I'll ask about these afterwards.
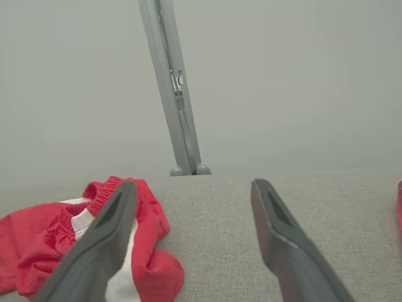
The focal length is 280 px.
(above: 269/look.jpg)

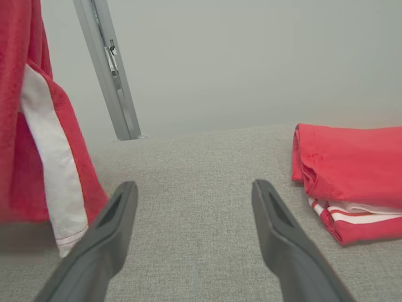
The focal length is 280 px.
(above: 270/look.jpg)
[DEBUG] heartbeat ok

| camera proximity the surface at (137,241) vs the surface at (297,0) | surface at (137,241) |
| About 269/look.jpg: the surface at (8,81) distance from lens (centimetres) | 80.5 |
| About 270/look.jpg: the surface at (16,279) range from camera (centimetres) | 22.2 |
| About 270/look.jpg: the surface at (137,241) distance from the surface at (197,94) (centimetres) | 55.2 |
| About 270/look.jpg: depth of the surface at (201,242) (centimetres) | 23.5 |
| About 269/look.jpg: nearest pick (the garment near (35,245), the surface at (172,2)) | garment near (35,245) |
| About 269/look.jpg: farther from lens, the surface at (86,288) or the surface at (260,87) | surface at (260,87) |
